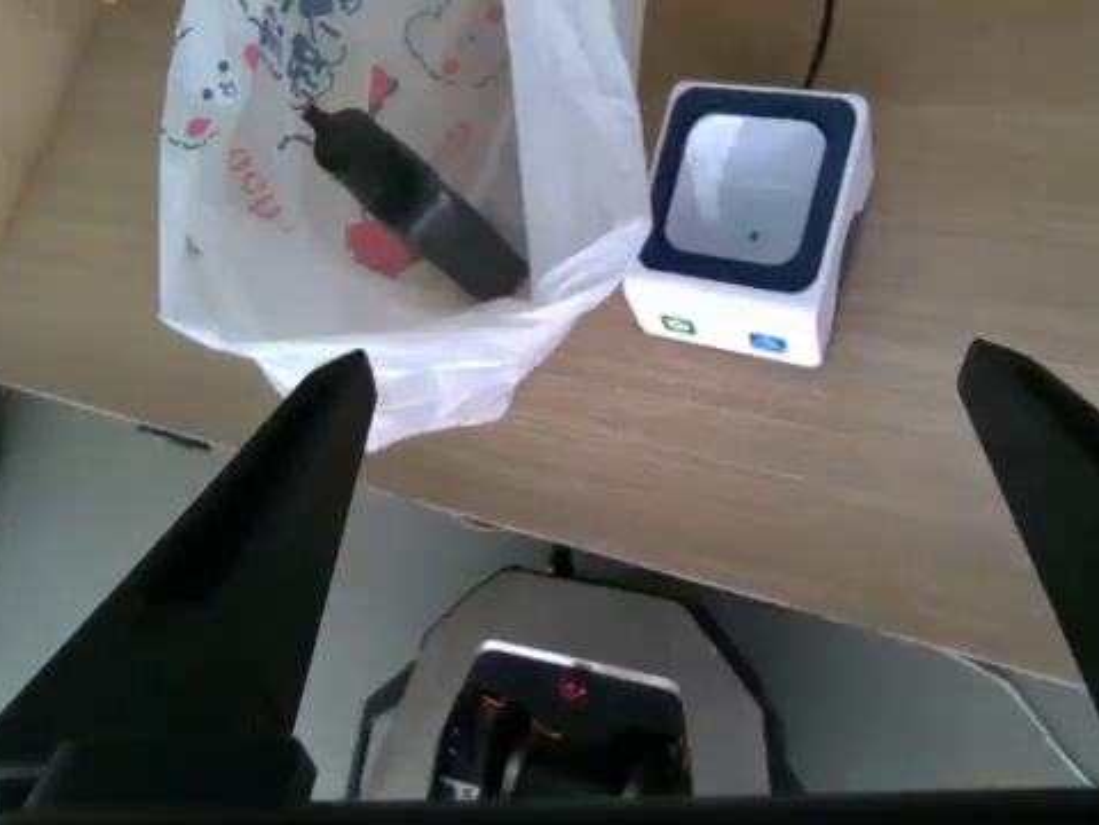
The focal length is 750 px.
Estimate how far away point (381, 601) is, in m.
1.219
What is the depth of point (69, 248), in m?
0.569
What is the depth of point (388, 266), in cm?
42.1
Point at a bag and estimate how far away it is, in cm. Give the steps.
Location: (527, 53)
Edges: (161, 225), (646, 225)
Size in pixels = 646 − 161 = 485 px
Physical size ≈ 19.9 cm
Distance from the camera = focal length × physical size / size in pixels = 750 × 19.9 / 485 = 30.8 cm
